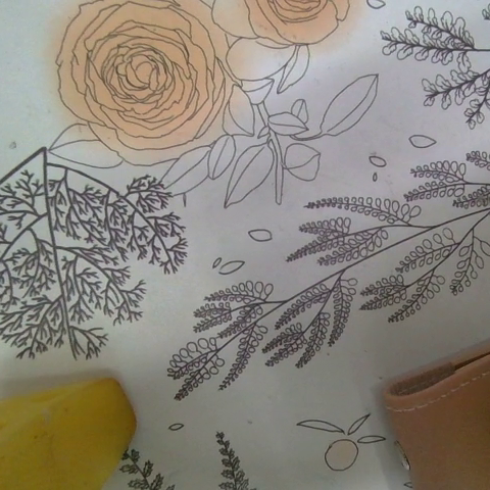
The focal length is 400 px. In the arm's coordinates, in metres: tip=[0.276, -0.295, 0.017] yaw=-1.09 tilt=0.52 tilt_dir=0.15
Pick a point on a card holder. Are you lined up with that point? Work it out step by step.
Card holder: pixel (446, 408)
Going straight down, the gripper lands at: (306, 386)
Error right in the image ≈ 0.031 m
Error up in the image ≈ -0.005 m
Image right, in the arm's axes = (cos(yaw), sin(yaw)) = (cos(-1.09), sin(-1.09)) = (0.462, -0.887)
Image up, in the arm's axes = (-sin(yaw), cos(yaw)) = (0.887, 0.462)
Move = error right * image right + error up * image up = 0.031 * (0.462, -0.887) + (-0.005) * (0.887, 0.462) = (0.010, -0.030) m
New position = tip + move = (0.276, -0.295) + (0.010, -0.030) = (0.286, -0.325) m
Length of the move = sqrt(0.010^2 + (-0.030)^2) = 0.032 m
Lined up (within 0.02 m)? 0.032 >= 0.02, so no
